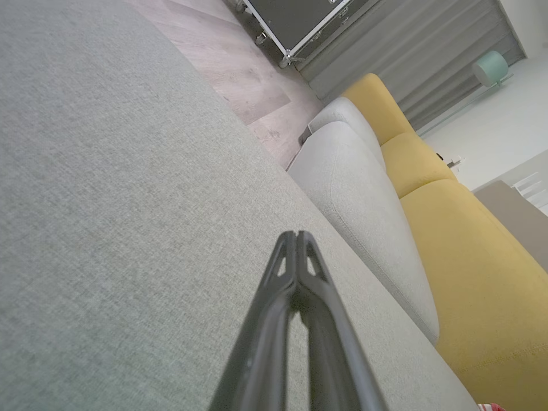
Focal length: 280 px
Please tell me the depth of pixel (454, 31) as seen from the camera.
approximately 283.2 centimeters
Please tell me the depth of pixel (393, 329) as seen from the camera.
approximately 35.1 centimeters
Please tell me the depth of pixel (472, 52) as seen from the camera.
approximately 286.8 centimeters
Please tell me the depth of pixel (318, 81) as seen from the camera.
approximately 333.6 centimeters
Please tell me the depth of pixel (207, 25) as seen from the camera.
approximately 167.0 centimeters
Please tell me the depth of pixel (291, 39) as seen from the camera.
approximately 226.3 centimeters
